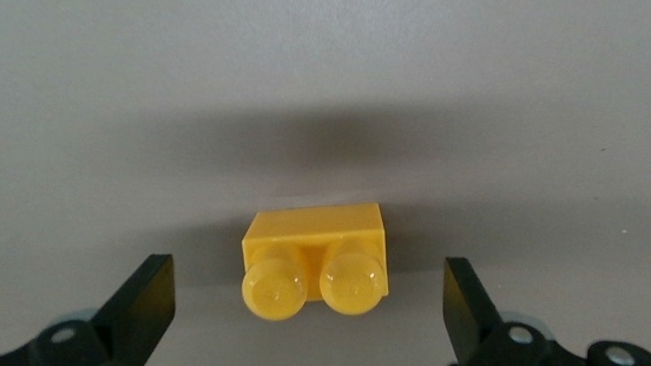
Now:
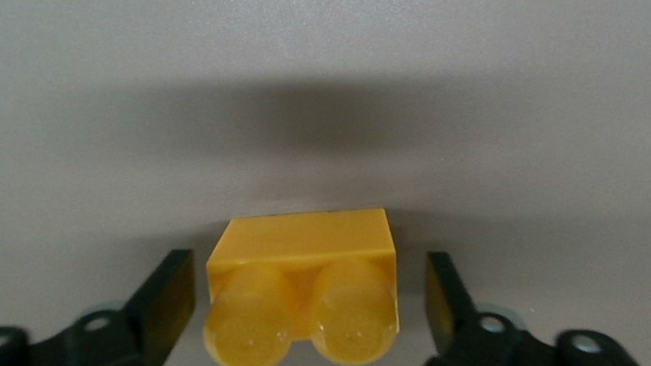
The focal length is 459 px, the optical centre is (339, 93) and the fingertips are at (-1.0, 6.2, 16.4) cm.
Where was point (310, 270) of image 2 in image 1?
[319, 246]
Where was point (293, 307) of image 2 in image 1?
[307, 271]
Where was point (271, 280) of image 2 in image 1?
[290, 252]
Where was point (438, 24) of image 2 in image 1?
[418, 58]
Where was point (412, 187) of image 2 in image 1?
[400, 186]
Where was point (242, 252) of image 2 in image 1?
[267, 233]
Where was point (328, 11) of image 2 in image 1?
[332, 49]
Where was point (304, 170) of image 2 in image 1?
[315, 174]
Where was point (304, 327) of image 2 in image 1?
[316, 285]
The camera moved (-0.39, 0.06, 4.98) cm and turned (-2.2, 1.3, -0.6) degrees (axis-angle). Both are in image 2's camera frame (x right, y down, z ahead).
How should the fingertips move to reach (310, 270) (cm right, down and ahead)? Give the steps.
Match in image 1: (319, 246)
Lens distortion: small
Corrected for the turn = (319, 246) rotated by (2.2, -1.3, 0.6) degrees = (307, 227)
Shift in y = 227 − 270 = -43 px
Pixels from centre = 227 − 93 = 134 px
Depth = (focal length × move down − pixels from centre × move ahead) / shift = (459 × 0.06 − 134 × 4.98) / (-43) = (27.54 − 667.32) / (-43) = -639.78 / (-43) = 14.9 cm
Right of the camera = (x − centre x) × depth / focal length = (310 − 339) × 14.9 / 459 = -0.9 cm
Down from the camera = (y − centre y) × depth / focal length = (270 − 93) × 14.9 / 459 = 5.7 cm
From the fingertips = (right, down, depth) − fingertips = (-0.9, 5.7, 14.9) − (-1.0, 6.2, 16.4) = (0.1, -0.5, -1.5) cm
Between the fingers? yes
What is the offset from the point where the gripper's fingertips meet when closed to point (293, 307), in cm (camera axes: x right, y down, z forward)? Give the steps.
Match in image 1: (307, 271)
Lens distortion: small
Corrected for the turn = (307, 271) rotated by (2.2, -1.3, 0.6) degrees = (295, 251)
Shift in y = 251 − 307 = -56 px
Pixels from centre = 251 − 93 = 158 px
Depth = (focal length × move down − pixels from centre × move ahead) / shift = (459 × 0.06 − 158 × 4.98) / (-56) = (27.54 − 786.84) / (-56) = -759.3 / (-56) = 13.6 cm
Right of the camera = (x − centre x) × depth / focal length = (293 − 339) × 13.6 / 459 = -1.4 cm
Down from the camera = (y − centre y) × depth / focal length = (307 − 93) × 13.6 / 459 = 6.3 cm
From the fingertips = (right, down, depth) − fingertips = (-1.4, 6.3, 13.6) − (-1.0, 6.2, 16.4) = (-0.4, 0.1, -2.8) cm
Between the fingers? maybe
